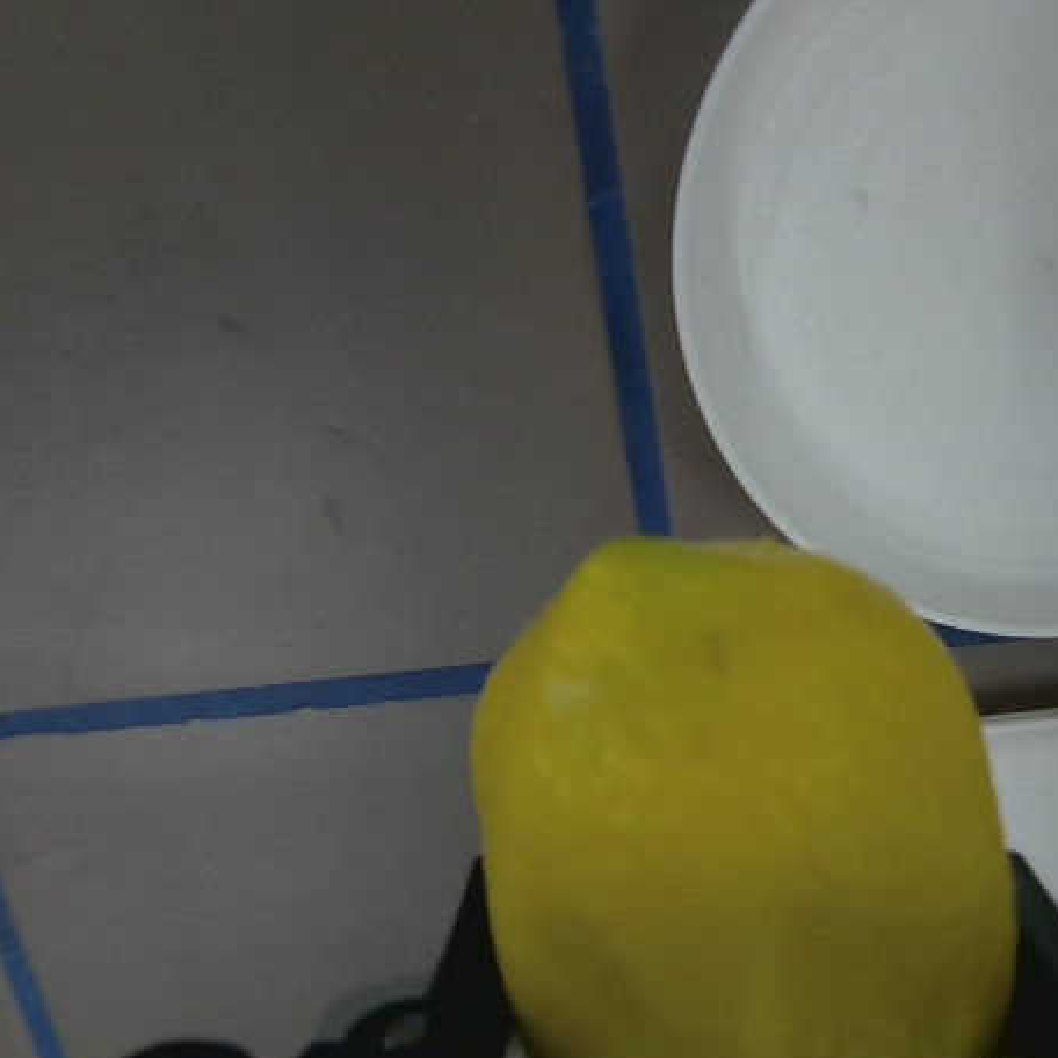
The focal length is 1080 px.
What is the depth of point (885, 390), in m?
0.298
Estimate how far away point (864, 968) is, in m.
0.119
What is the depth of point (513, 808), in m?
0.123
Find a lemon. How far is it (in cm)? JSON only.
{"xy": [743, 836], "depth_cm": 11.9}
